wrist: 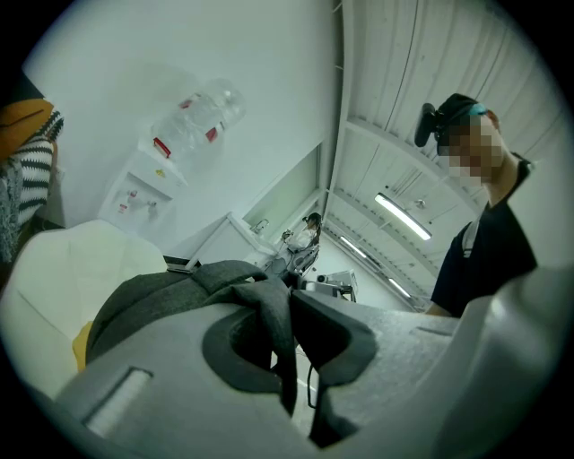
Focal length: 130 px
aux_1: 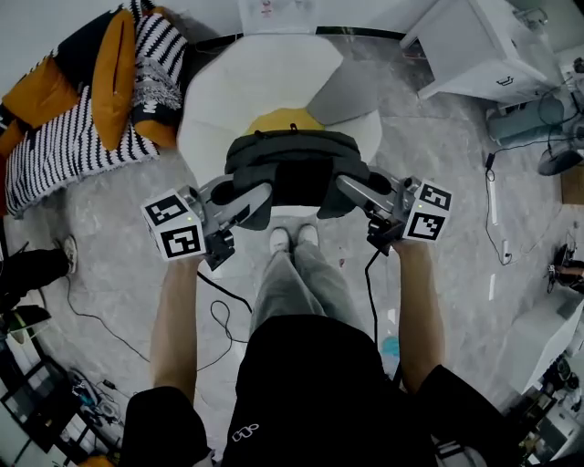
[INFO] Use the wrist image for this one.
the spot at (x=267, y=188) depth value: 160 centimeters
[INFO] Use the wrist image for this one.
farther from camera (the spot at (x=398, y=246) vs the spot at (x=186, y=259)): The spot at (x=398, y=246)
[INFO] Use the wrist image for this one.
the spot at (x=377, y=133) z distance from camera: 134 centimeters
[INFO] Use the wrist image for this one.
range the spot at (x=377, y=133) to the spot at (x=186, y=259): 272 centimeters
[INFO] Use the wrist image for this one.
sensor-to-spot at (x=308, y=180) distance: 272 centimeters
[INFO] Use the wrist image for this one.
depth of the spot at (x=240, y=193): 130 centimeters
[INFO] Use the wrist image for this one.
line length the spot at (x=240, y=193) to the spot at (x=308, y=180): 180 centimeters
